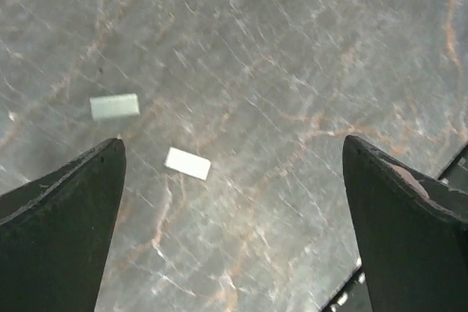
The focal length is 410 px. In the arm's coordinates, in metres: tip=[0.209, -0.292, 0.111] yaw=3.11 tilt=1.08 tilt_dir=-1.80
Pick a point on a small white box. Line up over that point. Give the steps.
Small white box: at (182, 161)
Spot straight below the gripper: (173, 152)
Gap right in the picture ≈ 0.005 m
Gap up in the picture ≈ -0.005 m
Picture right, in the arm's axes = (cos(yaw), sin(yaw)) = (cos(3.11), sin(3.11)) = (-1.000, 0.032)
Picture up, in the arm's axes = (-sin(yaw), cos(yaw)) = (-0.032, -1.000)
Move = gap right * picture right + gap up * picture up = 0.005 * (-1.000, 0.032) + (-0.005) * (-0.032, -1.000) = (-0.005, 0.005) m
Goal = tip + move = (0.209, -0.292) + (-0.005, 0.005) = (0.204, -0.287) m
Distance to move = sqrt((-0.005)^2 + 0.005^2) = 0.007 m
Lined up already (within 0.02 m)? 0.007 < 0.02, so yes
